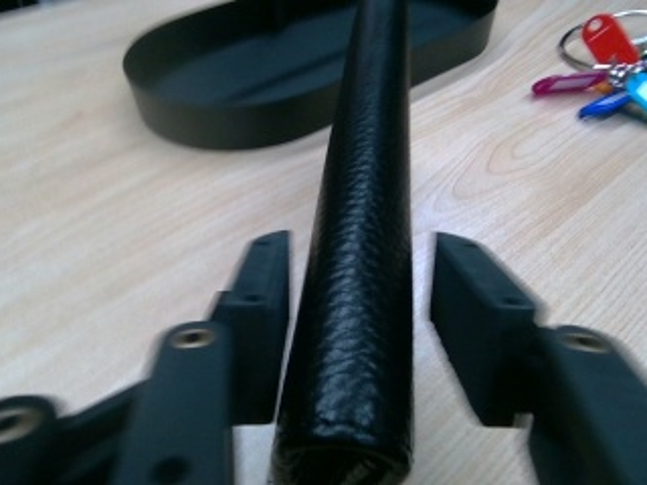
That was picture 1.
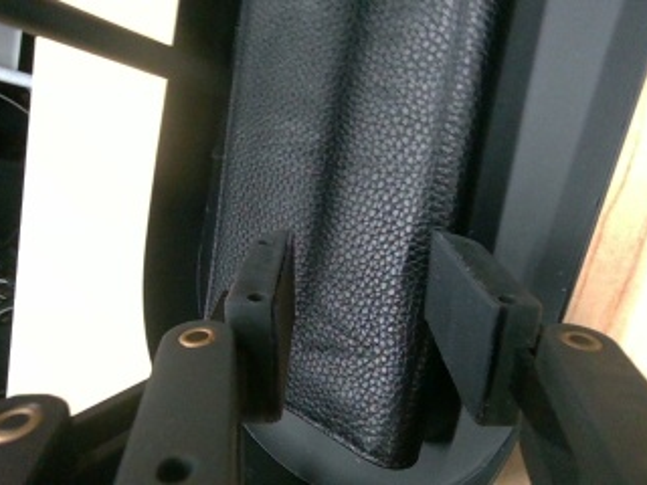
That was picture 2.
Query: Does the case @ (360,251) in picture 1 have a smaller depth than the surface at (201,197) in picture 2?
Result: yes
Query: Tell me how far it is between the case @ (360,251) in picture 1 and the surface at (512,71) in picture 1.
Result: 11 inches
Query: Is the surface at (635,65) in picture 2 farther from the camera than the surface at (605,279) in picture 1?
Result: no
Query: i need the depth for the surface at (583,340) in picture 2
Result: 3 inches
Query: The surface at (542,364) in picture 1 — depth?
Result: 3 inches
